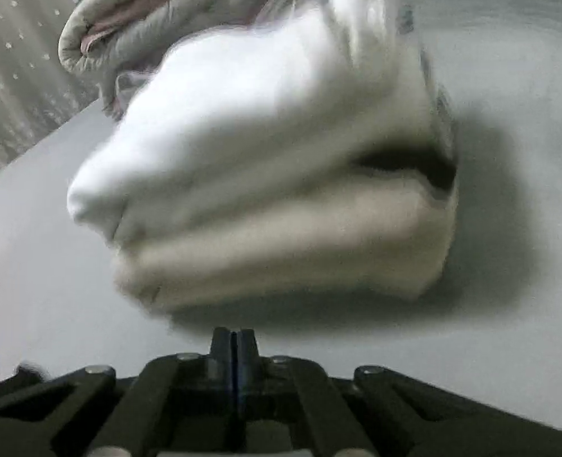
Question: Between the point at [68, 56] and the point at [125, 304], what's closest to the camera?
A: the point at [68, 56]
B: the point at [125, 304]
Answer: B

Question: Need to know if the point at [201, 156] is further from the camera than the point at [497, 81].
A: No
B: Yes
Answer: A

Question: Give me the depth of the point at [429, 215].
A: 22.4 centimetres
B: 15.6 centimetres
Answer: B

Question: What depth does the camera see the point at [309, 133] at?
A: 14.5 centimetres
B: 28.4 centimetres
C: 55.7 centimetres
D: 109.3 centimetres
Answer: A

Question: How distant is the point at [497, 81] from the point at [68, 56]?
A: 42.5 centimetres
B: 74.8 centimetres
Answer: B

